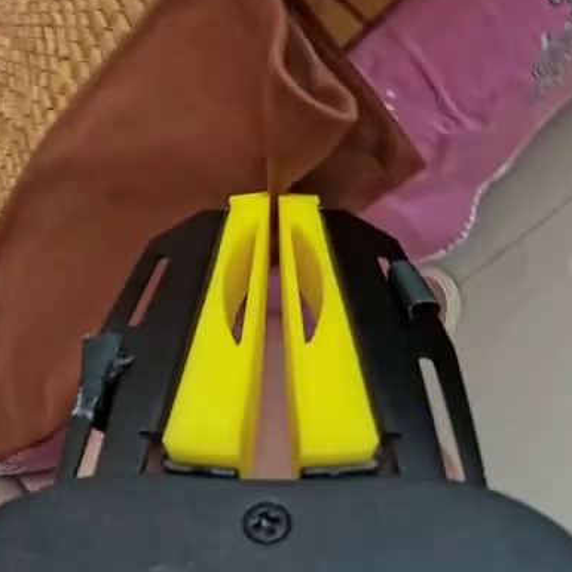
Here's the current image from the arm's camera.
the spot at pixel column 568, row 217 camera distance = 620 millimetres.
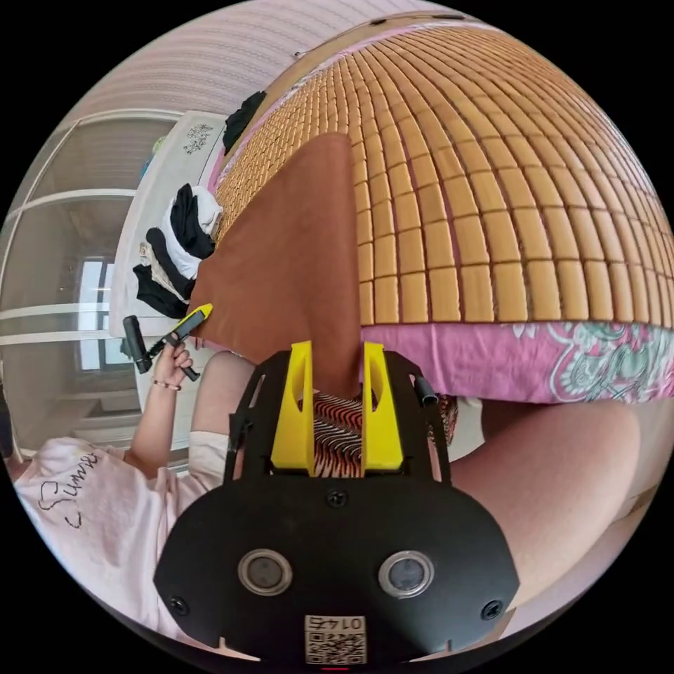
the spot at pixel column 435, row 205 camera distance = 133 millimetres.
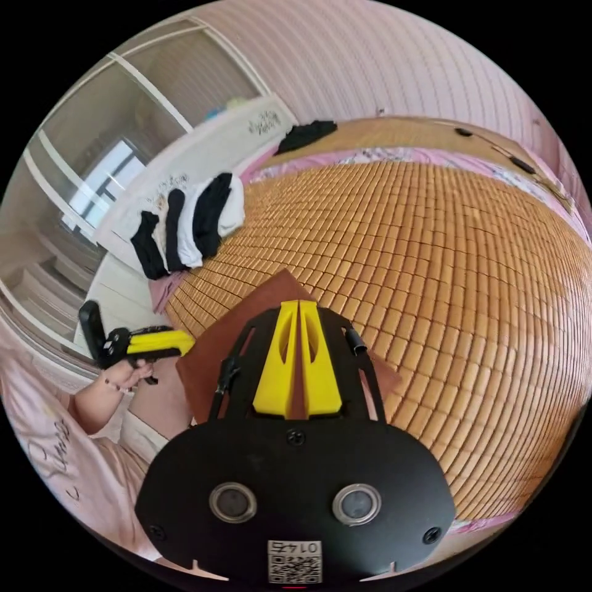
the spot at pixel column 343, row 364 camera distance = 73 millimetres.
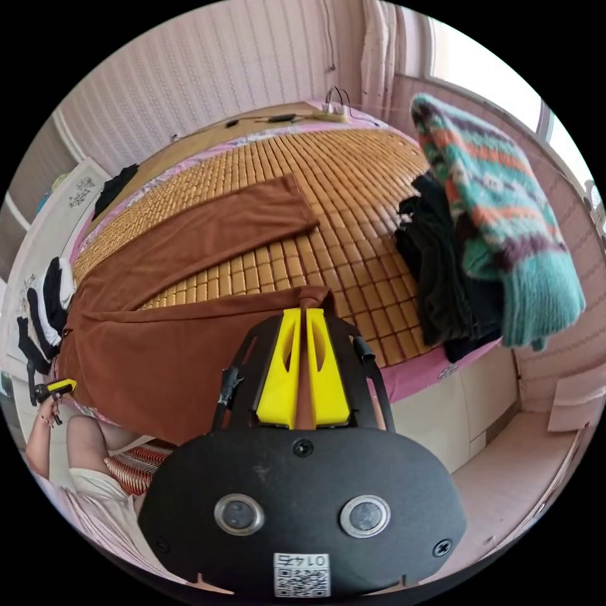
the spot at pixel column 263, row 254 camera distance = 306 millimetres.
